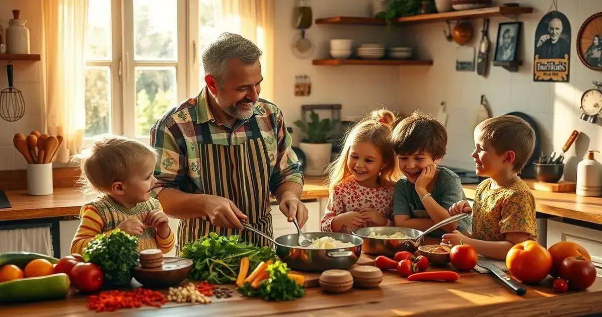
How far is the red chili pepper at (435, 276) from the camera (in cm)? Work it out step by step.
Opposite edges: (407, 276), (458, 277)
Physical span parallel to the image plane ≈ 14.9 cm
Span in the image = √((458 − 407)² + (277 − 276)²) = 51 px
Focal length ≈ 740 px
Depth = focal length × physical span / span in the image = 740 × 14.9 / 51 = 216.2 cm
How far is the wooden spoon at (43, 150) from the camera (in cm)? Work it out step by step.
Opposite edges: (43, 134), (39, 163)
Physical span parallel to the image plane ≈ 15.9 cm
Span in the image = √((43 − 39)² + (163 − 134)²) = 29 px
Depth = focal length × physical span / span in the image = 740 × 15.9 / 29 = 405.7 cm
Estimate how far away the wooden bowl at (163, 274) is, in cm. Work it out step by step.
Opposite edges: (133, 276), (193, 262)
Physical span parallel to the image plane ≈ 16.9 cm
Span in the image = √((193 − 133)² + (276 − 262)²) = 62 px
Depth = focal length × physical span / span in the image = 740 × 16.9 / 62 = 201.7 cm
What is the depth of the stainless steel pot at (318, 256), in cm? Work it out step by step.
Opposite edges: (275, 251), (361, 251)
Physical span parallel to the image plane ≈ 25.3 cm
Span in the image = 361 − 275 = 86 px
Depth = focal length × physical span / span in the image = 740 × 25.3 / 86 = 217.7 cm
